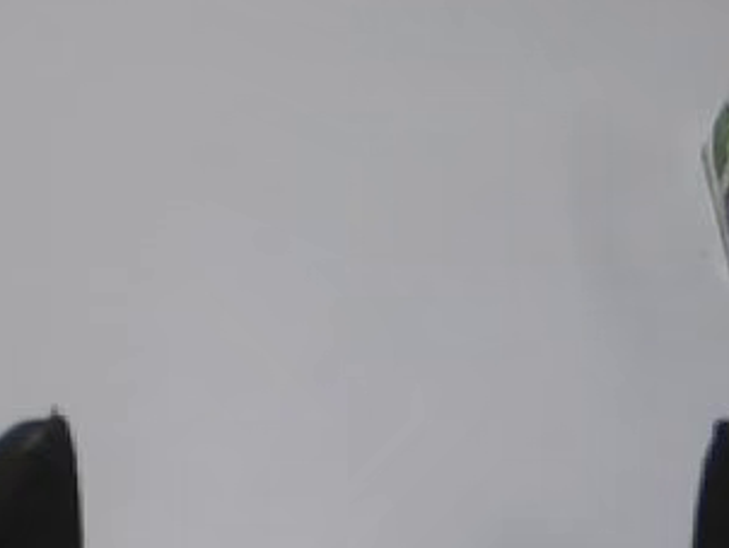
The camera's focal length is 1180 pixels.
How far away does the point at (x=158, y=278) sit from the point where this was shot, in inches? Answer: 16.0 in, roughly.
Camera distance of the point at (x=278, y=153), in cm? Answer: 44.4 cm.
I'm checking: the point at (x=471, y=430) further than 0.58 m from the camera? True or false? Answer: False.
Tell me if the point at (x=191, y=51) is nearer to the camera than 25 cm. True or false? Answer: False.
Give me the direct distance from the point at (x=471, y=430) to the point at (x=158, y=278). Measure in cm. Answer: Approximately 11.8 cm.
